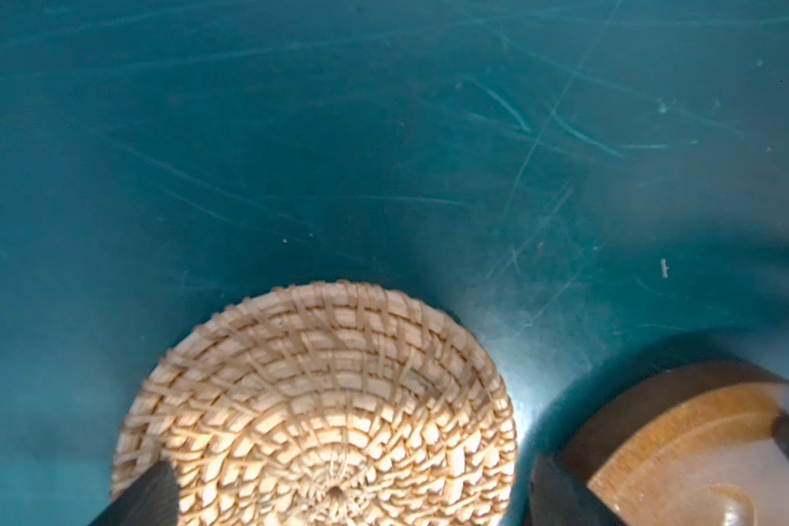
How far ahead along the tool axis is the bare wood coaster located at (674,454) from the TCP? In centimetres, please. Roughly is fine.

Approximately 1 cm.

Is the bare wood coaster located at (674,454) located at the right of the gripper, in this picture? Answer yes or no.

Yes

